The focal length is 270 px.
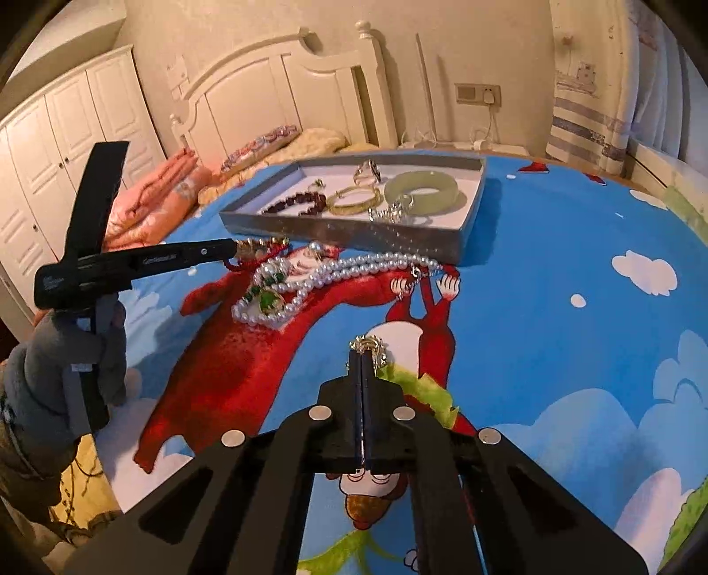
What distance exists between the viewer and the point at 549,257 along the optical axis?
0.583 ft

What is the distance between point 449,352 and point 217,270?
242 mm

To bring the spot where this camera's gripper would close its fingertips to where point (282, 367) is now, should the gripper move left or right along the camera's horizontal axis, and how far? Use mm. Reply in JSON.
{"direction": "left", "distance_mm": 47}

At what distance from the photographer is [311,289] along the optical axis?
20.1cm

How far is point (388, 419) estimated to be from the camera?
0.078 m

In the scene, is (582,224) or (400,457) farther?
(582,224)

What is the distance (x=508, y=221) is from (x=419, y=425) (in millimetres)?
220

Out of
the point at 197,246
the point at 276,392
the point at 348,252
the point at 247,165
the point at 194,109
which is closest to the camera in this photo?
the point at 276,392

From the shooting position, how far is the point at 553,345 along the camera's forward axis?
0.128m

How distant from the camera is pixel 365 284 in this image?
0.661ft

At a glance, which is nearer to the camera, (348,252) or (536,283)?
(536,283)

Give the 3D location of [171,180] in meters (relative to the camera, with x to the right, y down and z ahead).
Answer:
(-0.821, -0.500, 0.939)

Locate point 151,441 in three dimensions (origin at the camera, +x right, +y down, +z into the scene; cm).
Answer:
(-14.6, 10.6, 13.1)

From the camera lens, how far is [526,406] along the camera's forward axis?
0.361 feet

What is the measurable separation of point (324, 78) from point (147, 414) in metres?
1.235

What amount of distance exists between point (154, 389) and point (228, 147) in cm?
164.8

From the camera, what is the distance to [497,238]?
20.6 cm

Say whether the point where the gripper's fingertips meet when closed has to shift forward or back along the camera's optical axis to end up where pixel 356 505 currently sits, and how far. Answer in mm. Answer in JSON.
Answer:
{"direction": "back", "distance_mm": 33}

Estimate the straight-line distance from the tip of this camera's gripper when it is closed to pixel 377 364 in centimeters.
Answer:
1.8

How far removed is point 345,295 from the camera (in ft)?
0.647

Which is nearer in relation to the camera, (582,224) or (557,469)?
(557,469)

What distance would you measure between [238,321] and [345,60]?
3.637 ft

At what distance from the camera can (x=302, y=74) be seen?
35.18 inches

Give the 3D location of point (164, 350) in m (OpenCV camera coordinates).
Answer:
(-0.171, 0.052, 0.197)

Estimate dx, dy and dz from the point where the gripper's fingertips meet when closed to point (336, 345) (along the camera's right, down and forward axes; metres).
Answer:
(-0.013, -0.004, 0.037)

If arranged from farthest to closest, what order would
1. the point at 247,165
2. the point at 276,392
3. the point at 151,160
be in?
the point at 151,160, the point at 247,165, the point at 276,392

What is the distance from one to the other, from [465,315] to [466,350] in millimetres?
26
